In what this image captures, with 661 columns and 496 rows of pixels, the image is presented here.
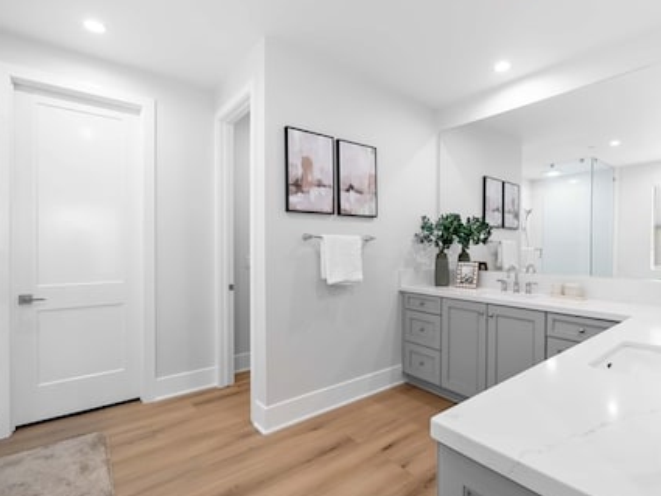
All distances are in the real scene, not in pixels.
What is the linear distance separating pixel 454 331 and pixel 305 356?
1104mm

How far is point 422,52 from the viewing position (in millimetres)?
2401

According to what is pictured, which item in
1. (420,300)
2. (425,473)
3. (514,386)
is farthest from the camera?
(420,300)

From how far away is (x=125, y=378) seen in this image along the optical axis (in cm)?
291

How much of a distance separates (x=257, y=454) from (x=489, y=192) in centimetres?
261

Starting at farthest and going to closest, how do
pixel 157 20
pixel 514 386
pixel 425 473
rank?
pixel 157 20 > pixel 425 473 > pixel 514 386

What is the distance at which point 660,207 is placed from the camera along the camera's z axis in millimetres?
1958

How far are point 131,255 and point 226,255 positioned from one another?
2.23 ft

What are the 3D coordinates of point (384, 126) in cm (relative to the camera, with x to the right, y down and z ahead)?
(48, -101, 295)

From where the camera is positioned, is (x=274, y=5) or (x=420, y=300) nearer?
(x=274, y=5)

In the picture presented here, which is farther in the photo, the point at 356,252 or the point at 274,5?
the point at 356,252

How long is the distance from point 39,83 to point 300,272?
6.86 ft

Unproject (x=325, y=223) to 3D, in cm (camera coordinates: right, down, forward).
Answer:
(-1, -18, 261)

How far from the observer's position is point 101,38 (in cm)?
246

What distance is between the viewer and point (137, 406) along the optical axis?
2833 mm

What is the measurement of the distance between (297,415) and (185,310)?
1295 millimetres

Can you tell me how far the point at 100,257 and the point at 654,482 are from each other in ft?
10.4

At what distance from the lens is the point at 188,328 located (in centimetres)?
309

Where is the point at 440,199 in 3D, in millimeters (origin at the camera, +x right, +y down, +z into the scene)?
(1053, -450, 3262)

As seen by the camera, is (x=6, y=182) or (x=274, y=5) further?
(x=6, y=182)

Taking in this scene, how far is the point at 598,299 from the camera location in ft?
7.48

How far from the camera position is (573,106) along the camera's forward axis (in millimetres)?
2354

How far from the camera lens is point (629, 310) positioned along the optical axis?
189 cm
